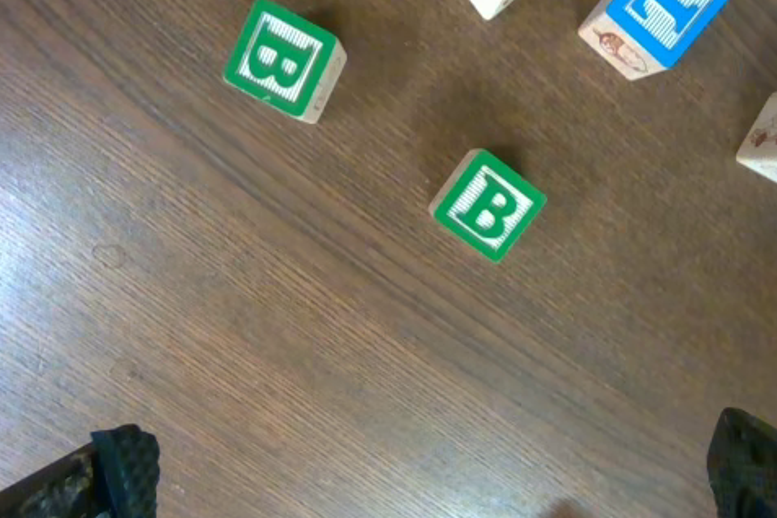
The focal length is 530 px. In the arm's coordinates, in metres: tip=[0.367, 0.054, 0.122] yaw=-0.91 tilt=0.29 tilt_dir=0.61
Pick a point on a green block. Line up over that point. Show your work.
Green block: pixel (487, 202)
Going straight down, the gripper lands at: (411, 293)
Gap right in the image ≈ 0.027 m
Gap up in the image ≈ 0.040 m
Image right, in the arm's axes = (cos(yaw), sin(yaw)) = (cos(-0.91), sin(-0.91)) = (0.614, -0.790)
Image up, in the arm's axes = (-sin(yaw), cos(yaw)) = (0.790, 0.614)
Move = gap right × image right + gap up × image up = 0.027 × (0.614, -0.790) + 0.040 × (0.790, 0.614) = (0.048, 0.003) m
Goal = tip + move = (0.367, 0.054) + (0.048, 0.003) = (0.415, 0.057) m
Distance to move = √(0.048² + 0.003²) = 0.048 m
Lined up to begin with (within 0.02 m)? 0.048 ≥ 0.02, so no
